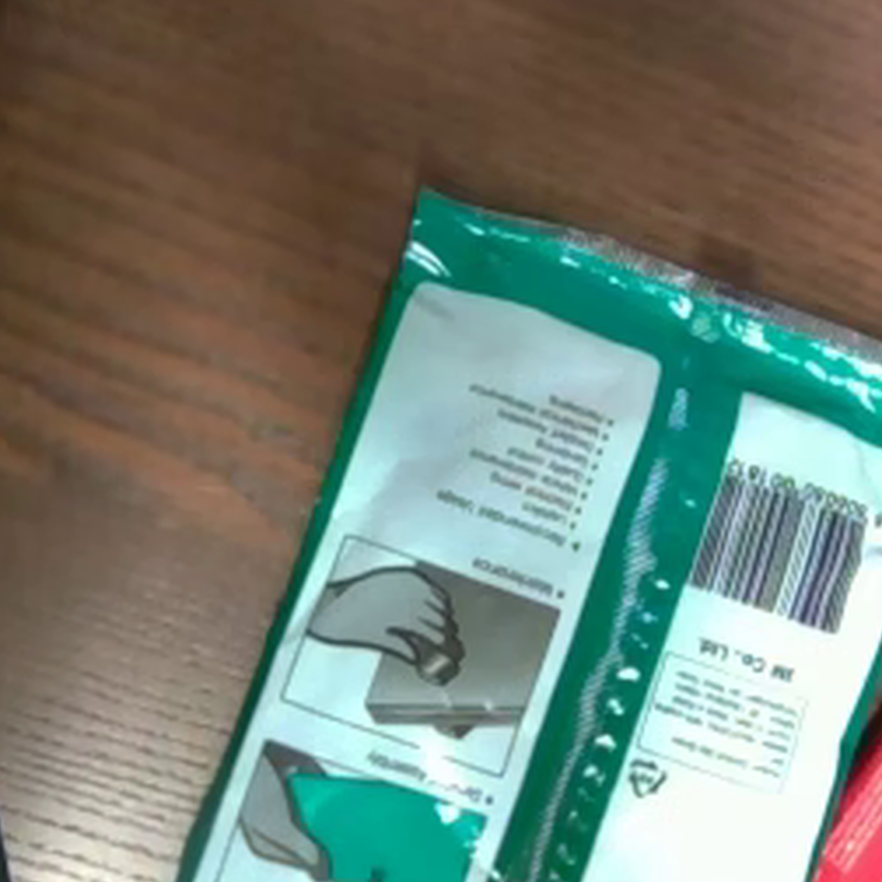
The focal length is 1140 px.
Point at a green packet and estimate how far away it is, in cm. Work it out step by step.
Location: (512, 824)
Opposite edges: (277, 623), (828, 818)
Size in the image = √((828 − 277)² + (818 − 623)²) = 584 px
Physical size ≈ 13.1 cm
Depth = focal length × physical size ÷ size in the image = 1140 × 13.1 ÷ 584 = 25.6 cm
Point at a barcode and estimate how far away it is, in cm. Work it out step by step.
Location: (785, 533)
Opposite edges: (708, 521), (857, 571)
Size in the image = √((857 − 708)² + (571 − 521)²) = 157 px
Physical size ≈ 3.7 cm
Depth = focal length × physical size ÷ size in the image = 1140 × 3.7 ÷ 157 = 26.9 cm
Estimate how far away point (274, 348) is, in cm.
26.4
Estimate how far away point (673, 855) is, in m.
0.251
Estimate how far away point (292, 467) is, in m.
0.263
